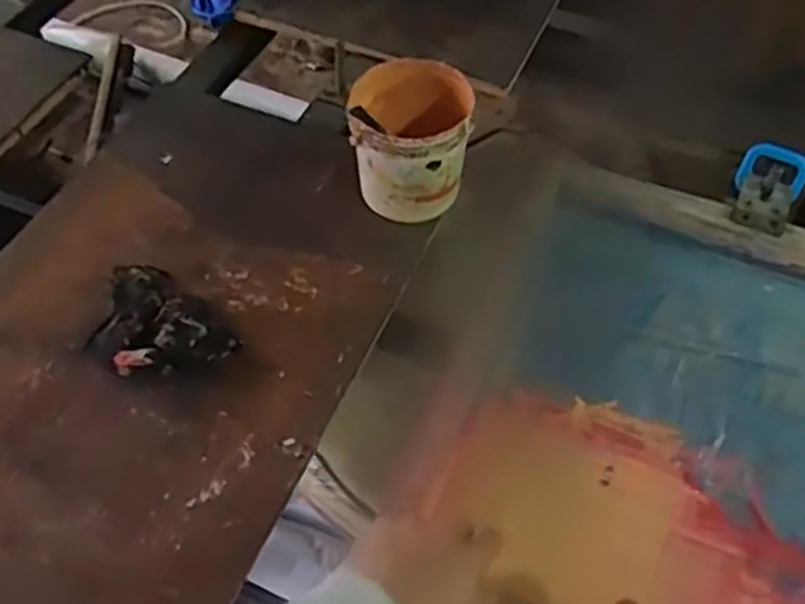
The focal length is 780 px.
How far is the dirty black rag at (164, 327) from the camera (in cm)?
73.7
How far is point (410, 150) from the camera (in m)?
0.762
